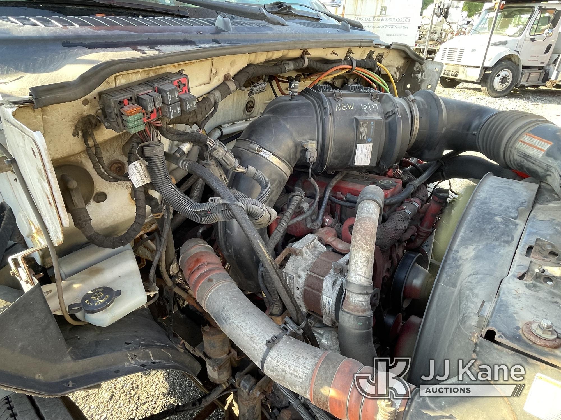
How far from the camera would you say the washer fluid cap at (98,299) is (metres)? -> Somewhere near 0.99 m.
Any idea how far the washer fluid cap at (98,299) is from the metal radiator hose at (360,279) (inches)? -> Close to 22 in.
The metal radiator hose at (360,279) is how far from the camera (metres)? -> The camera is 1.02 m from the metal radiator hose at (360,279).
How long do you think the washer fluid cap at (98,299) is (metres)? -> It measures roughly 0.08 m.
